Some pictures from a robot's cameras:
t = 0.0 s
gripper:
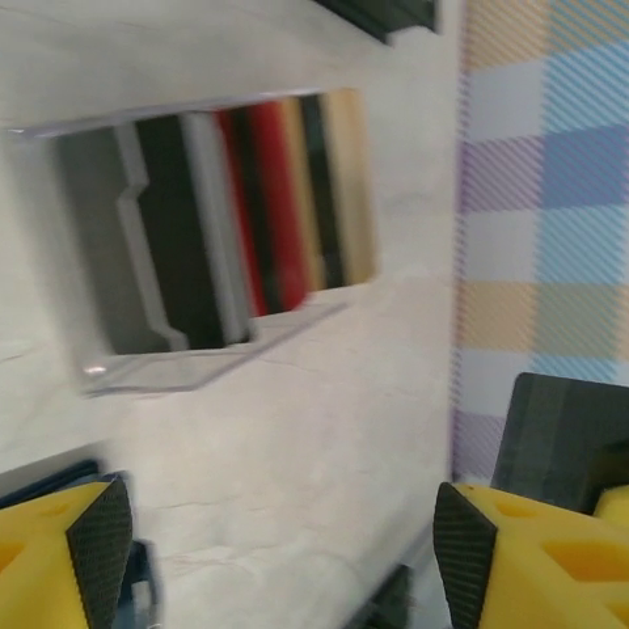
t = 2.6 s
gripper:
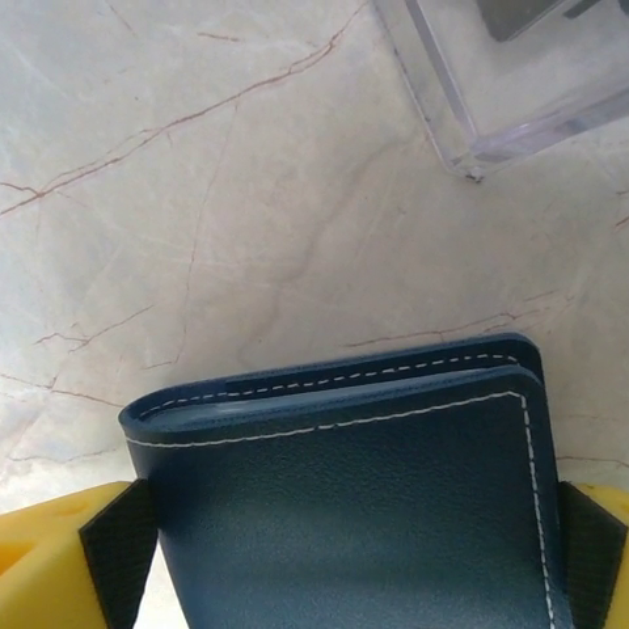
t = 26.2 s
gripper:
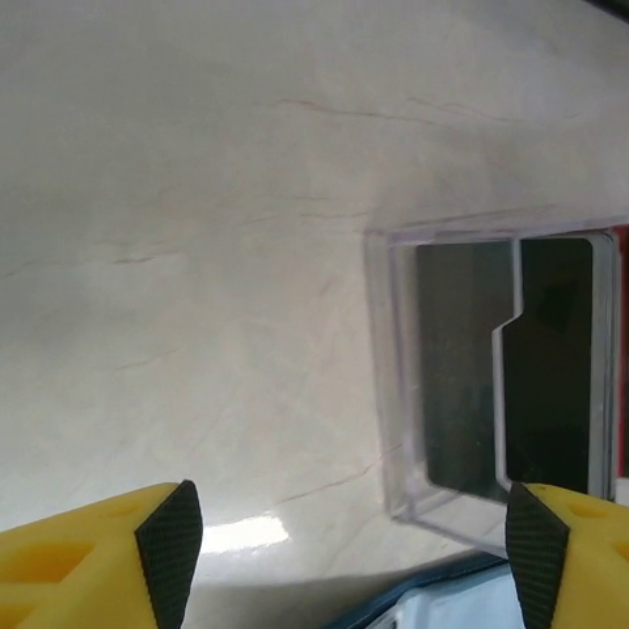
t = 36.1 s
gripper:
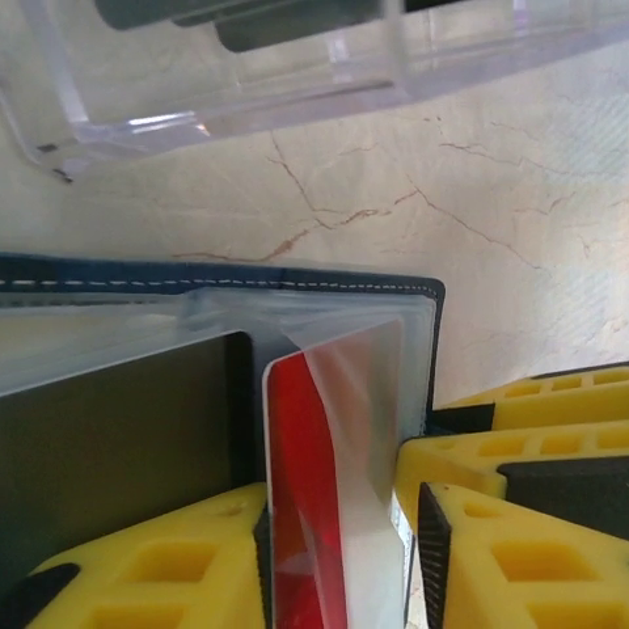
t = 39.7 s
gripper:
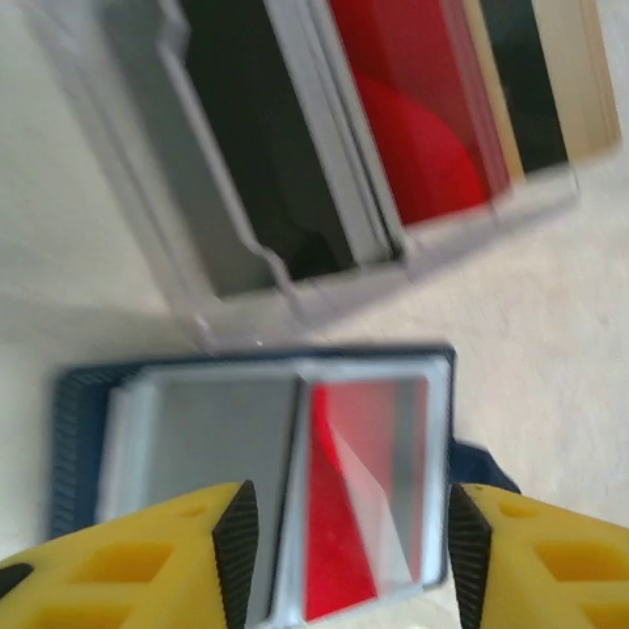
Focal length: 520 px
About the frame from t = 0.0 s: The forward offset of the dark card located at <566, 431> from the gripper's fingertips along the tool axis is 5 centimeters.
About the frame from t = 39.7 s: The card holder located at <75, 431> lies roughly 10 centimeters from the fingertips.
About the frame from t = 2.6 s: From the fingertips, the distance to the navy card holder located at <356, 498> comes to 1 centimeter.
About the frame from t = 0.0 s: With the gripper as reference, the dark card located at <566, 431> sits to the right.
